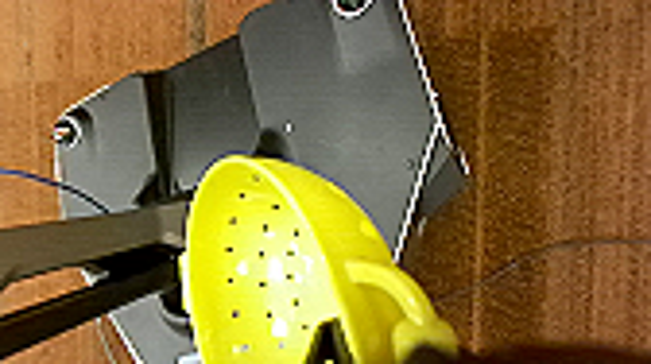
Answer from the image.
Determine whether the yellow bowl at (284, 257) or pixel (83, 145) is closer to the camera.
The yellow bowl at (284, 257)
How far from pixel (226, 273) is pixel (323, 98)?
30.5 cm
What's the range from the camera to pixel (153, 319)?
54.6 cm
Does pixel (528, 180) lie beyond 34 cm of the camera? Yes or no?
Yes
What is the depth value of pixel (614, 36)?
59.9 cm
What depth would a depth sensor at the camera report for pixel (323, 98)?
44.7 cm
